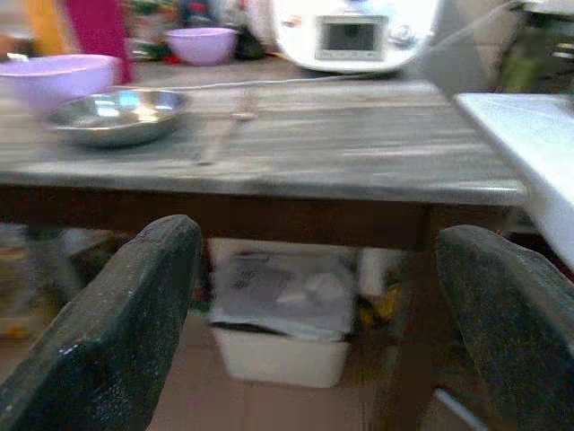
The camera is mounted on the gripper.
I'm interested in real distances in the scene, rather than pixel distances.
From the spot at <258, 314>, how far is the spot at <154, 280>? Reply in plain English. Straight-line distance, the spot at <258, 314> to the spot at <154, 280>: 772 mm.
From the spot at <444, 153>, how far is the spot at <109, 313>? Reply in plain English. Straight-line distance, the spot at <444, 153> to the spot at <109, 313>: 384 mm.
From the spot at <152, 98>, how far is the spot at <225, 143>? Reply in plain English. Straight-line distance, the spot at <152, 98> to the spot at <225, 143>: 147 mm.
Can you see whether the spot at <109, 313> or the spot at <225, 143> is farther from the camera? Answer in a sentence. Comparing the spot at <225, 143> and the spot at <109, 313>, the more distant object is the spot at <225, 143>.
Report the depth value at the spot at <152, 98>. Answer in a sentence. From where the picture was taken, the spot at <152, 98> is about 485 mm away.
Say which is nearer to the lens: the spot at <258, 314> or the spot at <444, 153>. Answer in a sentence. Looking at the spot at <258, 314> and the spot at <444, 153>, what sits nearer the lens is the spot at <444, 153>.
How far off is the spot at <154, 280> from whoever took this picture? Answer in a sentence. The distance between the lens and the spot at <154, 280> is 70 mm.
